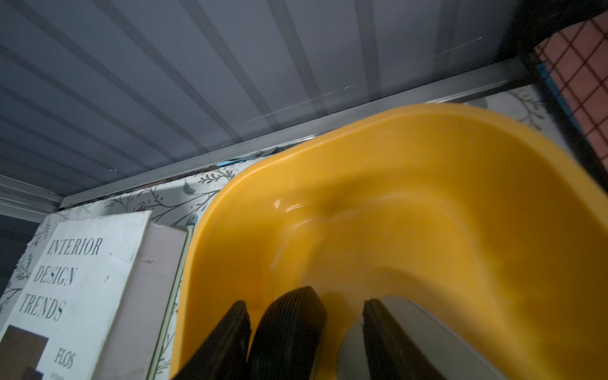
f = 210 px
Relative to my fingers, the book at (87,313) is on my left.
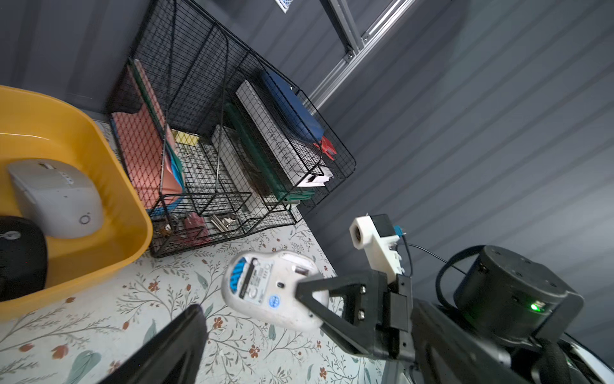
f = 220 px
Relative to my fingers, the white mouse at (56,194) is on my left.
